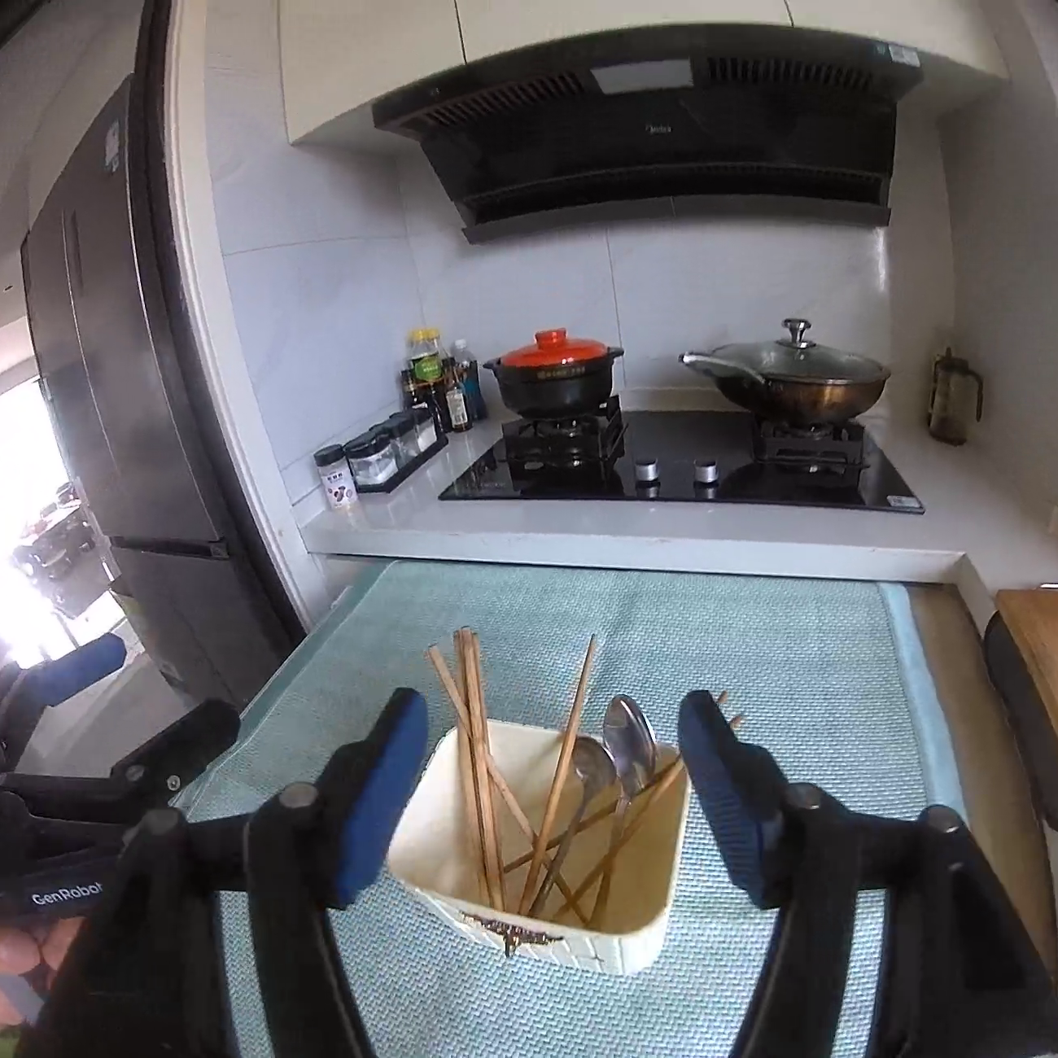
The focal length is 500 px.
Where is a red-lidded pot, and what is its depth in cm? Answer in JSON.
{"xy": [560, 376], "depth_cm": 78.7}
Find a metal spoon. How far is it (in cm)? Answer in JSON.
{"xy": [592, 762], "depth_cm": 29.6}
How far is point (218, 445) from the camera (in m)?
0.681
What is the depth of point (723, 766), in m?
0.093
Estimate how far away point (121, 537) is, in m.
1.053
